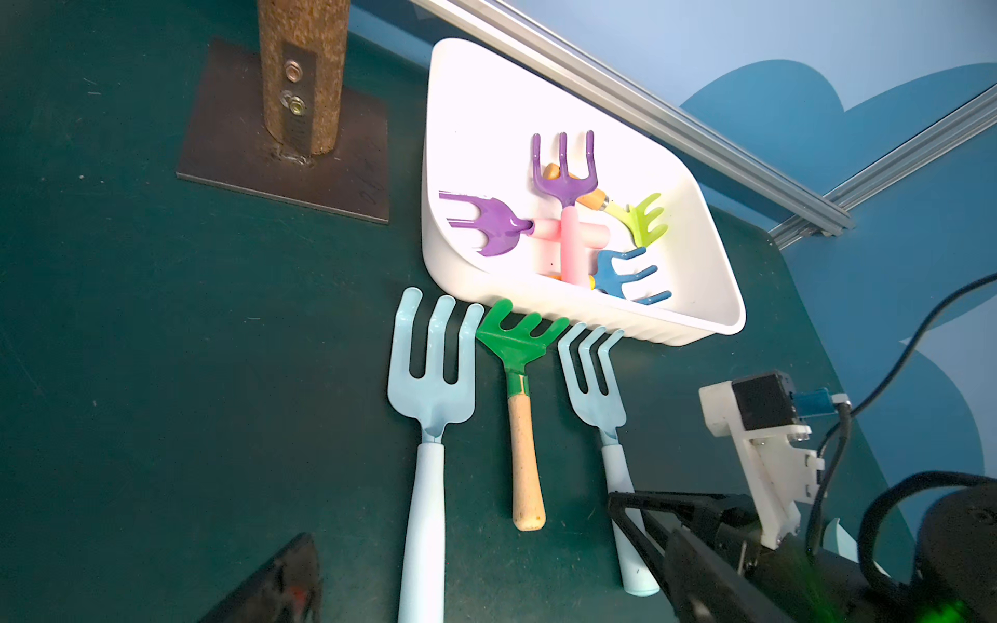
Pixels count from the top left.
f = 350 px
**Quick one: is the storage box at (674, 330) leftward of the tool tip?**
No

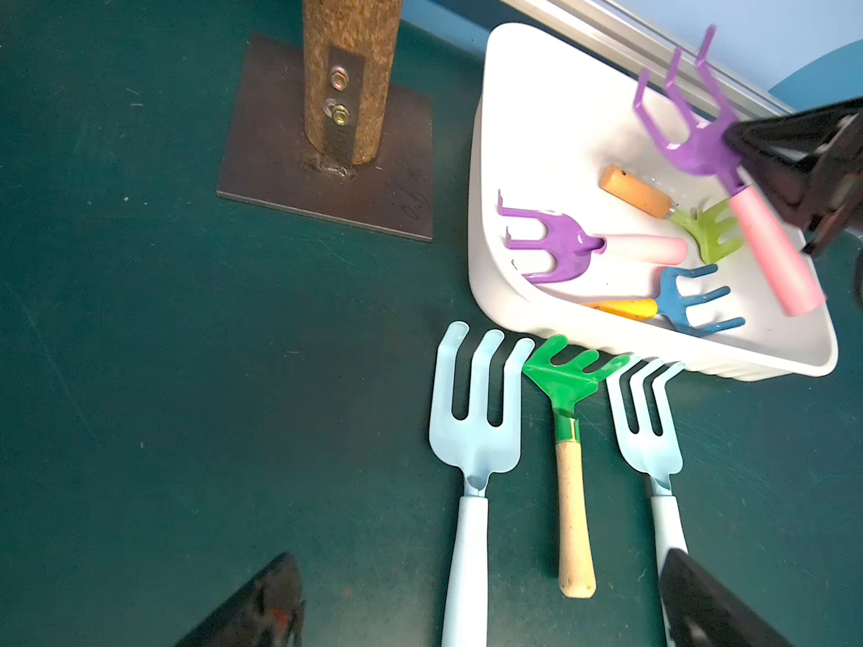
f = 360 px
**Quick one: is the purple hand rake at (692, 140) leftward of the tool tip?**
No

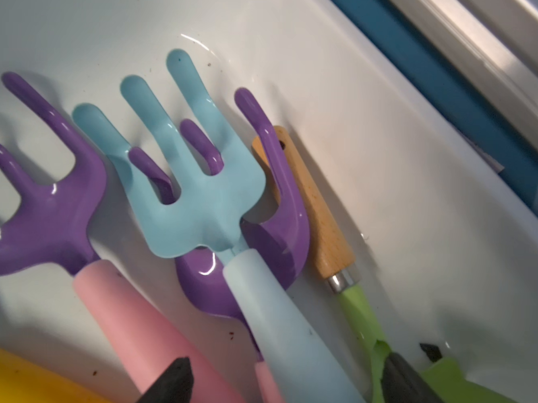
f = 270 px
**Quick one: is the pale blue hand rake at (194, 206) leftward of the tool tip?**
Yes

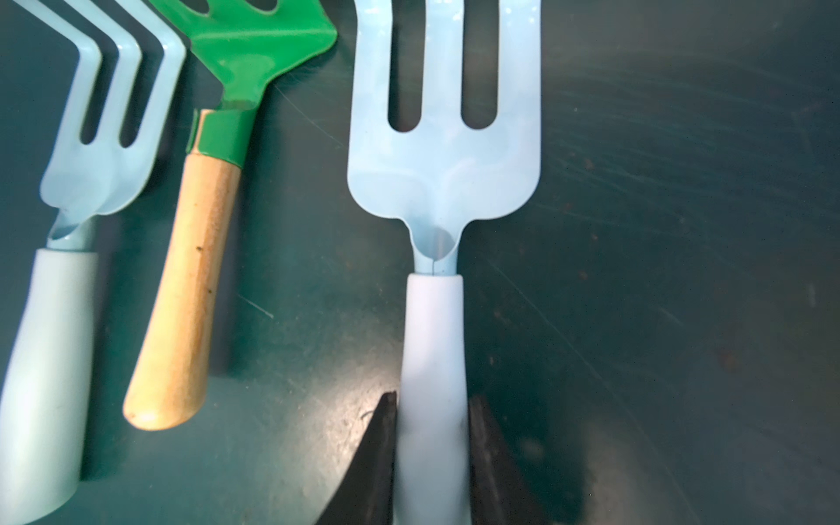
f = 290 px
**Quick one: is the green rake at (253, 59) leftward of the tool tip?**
Yes

